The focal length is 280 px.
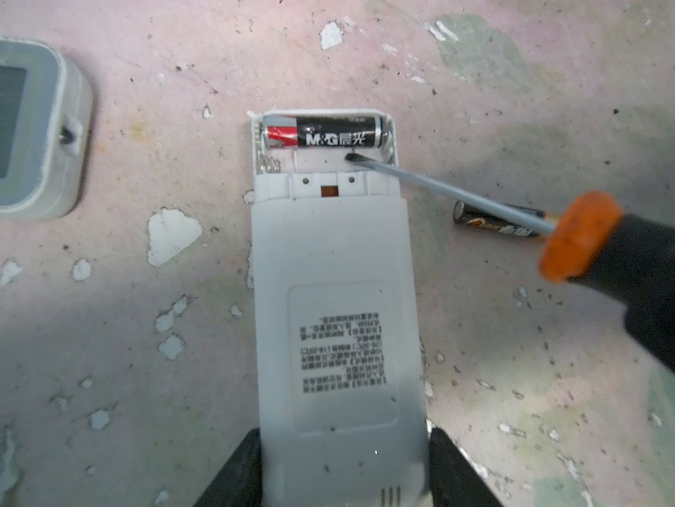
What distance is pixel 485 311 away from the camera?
0.101 metres

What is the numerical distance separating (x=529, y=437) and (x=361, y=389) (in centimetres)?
6.7

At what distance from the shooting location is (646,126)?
0.120 meters

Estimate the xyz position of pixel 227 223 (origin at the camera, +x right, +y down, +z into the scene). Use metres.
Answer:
(-0.039, -0.009, 0.102)

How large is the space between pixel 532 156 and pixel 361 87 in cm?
7.3

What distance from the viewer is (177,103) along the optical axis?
109 mm

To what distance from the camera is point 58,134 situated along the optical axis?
99 millimetres

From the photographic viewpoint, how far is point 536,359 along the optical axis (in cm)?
9.9

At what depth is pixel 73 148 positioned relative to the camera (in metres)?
0.102

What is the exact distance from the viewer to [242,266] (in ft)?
0.327

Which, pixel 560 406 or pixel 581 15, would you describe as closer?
pixel 560 406

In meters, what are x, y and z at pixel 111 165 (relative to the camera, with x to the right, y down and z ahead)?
(-0.079, -0.028, 0.104)

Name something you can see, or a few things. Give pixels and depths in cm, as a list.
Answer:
- face-down remote (335, 307): 8.5 cm
- seated battery (327, 133): 10.8 cm

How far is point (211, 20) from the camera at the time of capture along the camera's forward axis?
116 millimetres

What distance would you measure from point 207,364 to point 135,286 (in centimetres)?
3.5

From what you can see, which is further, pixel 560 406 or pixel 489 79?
pixel 489 79

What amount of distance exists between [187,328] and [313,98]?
0.090 m

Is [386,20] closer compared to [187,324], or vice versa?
[187,324]
